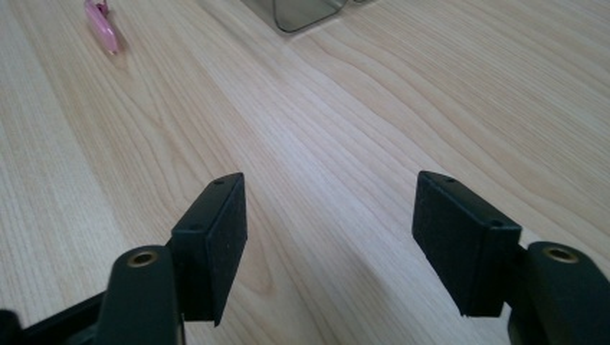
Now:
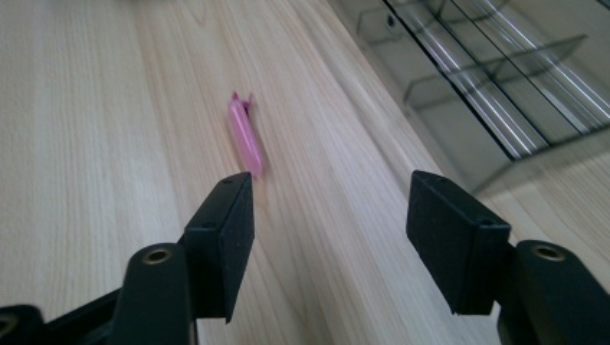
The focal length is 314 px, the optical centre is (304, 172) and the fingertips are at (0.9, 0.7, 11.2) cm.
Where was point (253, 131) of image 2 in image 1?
[111, 25]
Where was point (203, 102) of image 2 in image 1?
[65, 15]
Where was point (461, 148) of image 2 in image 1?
out of view
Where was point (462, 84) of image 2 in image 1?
out of view
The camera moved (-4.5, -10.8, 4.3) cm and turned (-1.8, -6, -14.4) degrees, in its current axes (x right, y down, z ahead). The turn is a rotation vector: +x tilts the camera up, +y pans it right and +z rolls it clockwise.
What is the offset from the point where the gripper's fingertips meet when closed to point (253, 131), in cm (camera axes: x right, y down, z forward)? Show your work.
Same point in image 1: (111, 25)
Lens distortion: small
Without the rotation = (111, 25) rotated by (1.8, 6, 14.4) degrees = (192, -18)
Disparity in y = -18 - 131 = -149 px
Pixels from centre = -18 - 172 = -190 px
Depth = (focal length · move down - pixels from centre · move ahead) / disparity = (314 · (-10.8) - (-190) · 4.3) / (-149) = (-3391.2 - (-817)) / (-149) = -2574.2 / (-149) = 17.3 cm
Right of the camera = (x - centre x) · depth / focal length = (253 - 304) · 17.3 / 314 = -2.8 cm
Down from the camera = (y - centre y) · depth / focal length = (131 - 172) · 17.3 / 314 = -2.3 cm
From the fingertips = (right, down, depth) - fingertips = (-2.8, -2.3, 17.3) - (0.9, 0.7, 11.2) = (-3.7, -3.0, 6.1) cm
Would closing now pinch that exact spot? no
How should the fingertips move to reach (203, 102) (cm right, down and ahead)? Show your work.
Same point in image 1: (65, 15)
Lens distortion: small
Without the rotation = (65, 15) rotated by (1.8, 6, 14.4) degrees = (153, -35)
Disparity in y = -35 - 102 = -137 px
Pixels from centre = -35 - 172 = -207 px
Depth = (focal length · move down - pixels from centre · move ahead) / disparity = (314 · (-10.8) - (-207) · 4.3) / (-137) = (-3391.2 - (-890.1)) / (-137) = -2501.1 / (-137) = 18.3 cm
Right of the camera = (x - centre x) · depth / focal length = (203 - 304) · 18.3 / 314 = -5.9 cm
Down from the camera = (y - centre y) · depth / focal length = (102 - 172) · 18.3 / 314 = -4.1 cm
From the fingertips = (right, down, depth) - fingertips = (-5.9, -4.1, 18.3) - (0.9, 0.7, 11.2) = (-6.8, -4.8, 7.1) cm
Would closing now pinch that exact spot? no
